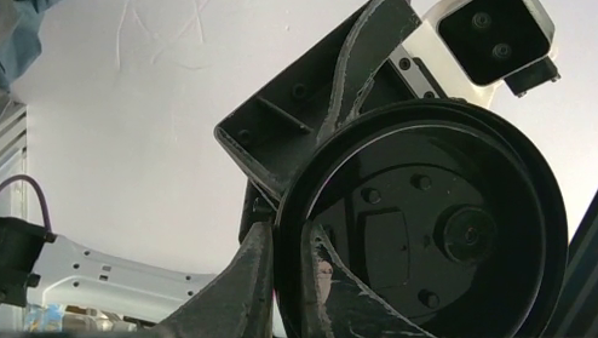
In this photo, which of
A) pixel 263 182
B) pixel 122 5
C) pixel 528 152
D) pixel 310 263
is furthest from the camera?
pixel 122 5

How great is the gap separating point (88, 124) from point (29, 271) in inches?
13.36

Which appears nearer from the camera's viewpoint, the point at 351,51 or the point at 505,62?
the point at 351,51

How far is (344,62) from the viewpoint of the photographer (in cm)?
20.4

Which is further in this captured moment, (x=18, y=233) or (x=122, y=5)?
(x=122, y=5)

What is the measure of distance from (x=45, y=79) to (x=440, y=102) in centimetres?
75.3

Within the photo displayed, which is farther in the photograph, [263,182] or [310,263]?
[263,182]

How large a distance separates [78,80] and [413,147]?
0.720 metres

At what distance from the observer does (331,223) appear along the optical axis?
0.532 feet

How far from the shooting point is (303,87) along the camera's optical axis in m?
0.224

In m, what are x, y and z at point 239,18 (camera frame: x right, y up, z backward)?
(-0.085, 0.213, -0.737)

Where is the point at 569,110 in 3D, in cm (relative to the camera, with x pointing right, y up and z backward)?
(42.1, 9.1, -81.5)

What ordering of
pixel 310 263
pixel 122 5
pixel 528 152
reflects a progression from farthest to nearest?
pixel 122 5 → pixel 528 152 → pixel 310 263

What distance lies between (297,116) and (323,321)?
14.8 cm

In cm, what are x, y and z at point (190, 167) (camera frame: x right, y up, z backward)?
(-17.5, 0.2, -84.3)

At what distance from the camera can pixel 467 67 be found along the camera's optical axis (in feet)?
0.883

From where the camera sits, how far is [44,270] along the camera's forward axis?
0.523 meters

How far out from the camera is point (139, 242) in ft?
2.979

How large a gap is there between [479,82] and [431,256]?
0.445 feet

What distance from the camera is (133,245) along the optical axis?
2.984 feet

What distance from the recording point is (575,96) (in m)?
0.803

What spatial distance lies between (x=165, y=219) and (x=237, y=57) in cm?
31.1

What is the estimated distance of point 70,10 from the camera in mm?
722
